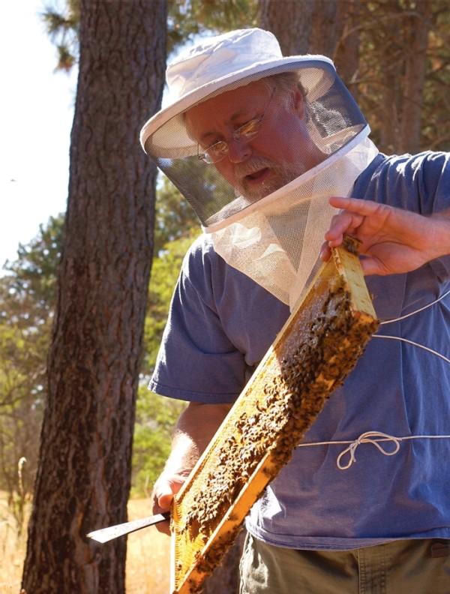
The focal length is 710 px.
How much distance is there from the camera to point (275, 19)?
18.6ft

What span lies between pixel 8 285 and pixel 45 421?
55.5 feet

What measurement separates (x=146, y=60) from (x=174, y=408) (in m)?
10.9

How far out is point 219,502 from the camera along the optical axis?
1.77 metres

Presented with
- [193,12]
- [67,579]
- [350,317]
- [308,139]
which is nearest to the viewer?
[350,317]

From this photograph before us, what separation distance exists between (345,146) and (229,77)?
0.38m

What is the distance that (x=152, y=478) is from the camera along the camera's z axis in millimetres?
15352

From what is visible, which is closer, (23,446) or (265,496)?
(265,496)

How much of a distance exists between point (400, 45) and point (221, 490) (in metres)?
10.5

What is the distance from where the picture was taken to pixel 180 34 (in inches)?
388

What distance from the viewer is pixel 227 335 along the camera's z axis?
7.89 feet

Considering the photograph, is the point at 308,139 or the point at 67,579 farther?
the point at 67,579

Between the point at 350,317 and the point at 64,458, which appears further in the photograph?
the point at 64,458

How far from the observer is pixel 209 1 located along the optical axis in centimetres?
934

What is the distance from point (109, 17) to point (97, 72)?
39 centimetres

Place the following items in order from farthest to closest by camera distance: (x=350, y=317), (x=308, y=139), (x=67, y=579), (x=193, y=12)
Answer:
(x=193, y=12), (x=67, y=579), (x=308, y=139), (x=350, y=317)

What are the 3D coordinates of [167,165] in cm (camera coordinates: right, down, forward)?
(-20, -45, 242)

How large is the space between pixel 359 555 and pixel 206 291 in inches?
38.4

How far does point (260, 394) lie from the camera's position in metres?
1.85

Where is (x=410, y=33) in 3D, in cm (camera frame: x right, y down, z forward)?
(311, -441, 1191)

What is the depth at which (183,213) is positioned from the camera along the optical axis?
19859 mm

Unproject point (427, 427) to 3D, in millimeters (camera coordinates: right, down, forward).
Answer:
(568, 368, 1999)

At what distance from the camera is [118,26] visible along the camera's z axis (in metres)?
4.75
